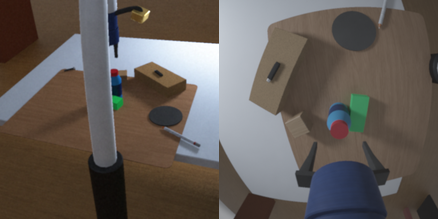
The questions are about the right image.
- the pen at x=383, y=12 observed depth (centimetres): 20.2
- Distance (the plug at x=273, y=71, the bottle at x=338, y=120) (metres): 0.163
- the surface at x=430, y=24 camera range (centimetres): 66.3
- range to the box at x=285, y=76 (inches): 9.2
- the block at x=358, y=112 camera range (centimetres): 26.2
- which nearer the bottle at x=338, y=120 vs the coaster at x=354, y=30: bottle
